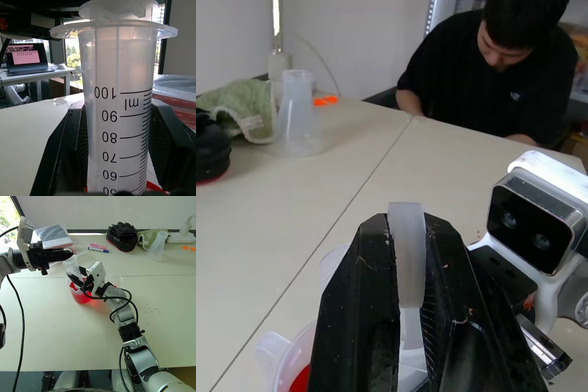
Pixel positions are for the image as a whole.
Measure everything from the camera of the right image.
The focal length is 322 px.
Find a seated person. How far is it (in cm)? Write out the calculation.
Position in the image: (493, 69)
Opposite edges: (423, 40), (572, 78)
Apparent size = sqrt((572 - 423)^2 + (78 - 40)^2) = 154 px
Real size ≈ 44.2 cm
Depth = focal length * real size / apparent size = 322 * 44.2 / 154 = 92.4 cm
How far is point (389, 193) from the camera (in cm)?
49.7
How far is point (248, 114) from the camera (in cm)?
53.4
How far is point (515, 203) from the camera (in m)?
0.15
